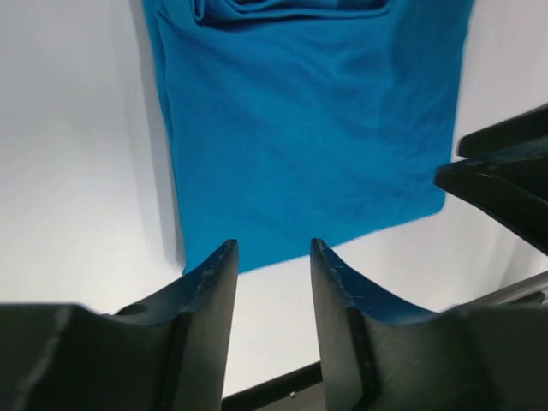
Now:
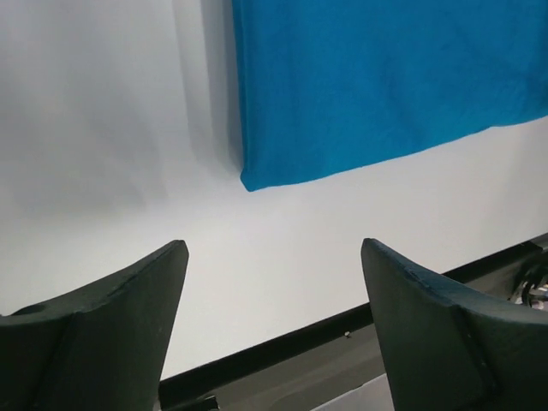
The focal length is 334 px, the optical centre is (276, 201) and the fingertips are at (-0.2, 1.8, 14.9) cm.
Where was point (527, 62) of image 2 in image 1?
[405, 184]
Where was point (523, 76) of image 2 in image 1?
[403, 194]
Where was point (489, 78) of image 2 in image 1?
[373, 198]
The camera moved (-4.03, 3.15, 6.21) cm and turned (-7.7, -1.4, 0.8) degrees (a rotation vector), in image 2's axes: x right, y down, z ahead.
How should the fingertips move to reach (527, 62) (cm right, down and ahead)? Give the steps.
Same point in image 1: (405, 184)
Lens distortion: small
Corrected for the turn = (405, 184) rotated by (7.7, 1.4, -0.8) degrees = (416, 136)
Parallax in x = 416 − 527 = -111 px
Pixels from centre = 416 − 276 = 140 px
Depth = (focal length × move right − pixels from centre × move ahead) / parallax = (334 × (-4.03) − 140 × 6.21) / (-111) = (-1346.02 − 869.4) / (-111) = -2215.42 / (-111) = 20.0 cm
Right of the camera ≈ 15.2 cm
Down from the camera ≈ -8.4 cm
From the fingertips = (right, down, depth) − fingertips = (15.2, -8.4, 20.0) − (-0.2, 1.8, 14.9) = (15.4, -10.2, 5.1) cm
Between the fingers? no
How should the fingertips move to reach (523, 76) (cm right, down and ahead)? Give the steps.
Same point in image 1: (403, 194)
Lens distortion: small
Corrected for the turn = (403, 194) rotated by (7.7, 1.4, -0.8) degrees = (414, 147)
Parallax in x = 414 − 523 = -109 px
Pixels from centre = 414 − 276 = 138 px
Depth = (focal length × move right − pixels from centre × move ahead) / parallax = (334 × (-4.03) − 138 × 6.21) / (-109) = (-1346.02 − 856.98) / (-109) = -2203 / (-109) = 20.2 cm
Right of the camera ≈ 15.1 cm
Down from the camera ≈ -7.6 cm
From the fingertips = (right, down, depth) − fingertips = (15.1, -7.6, 20.2) − (-0.2, 1.8, 14.9) = (15.3, -9.4, 5.3) cm
Between the fingers? no
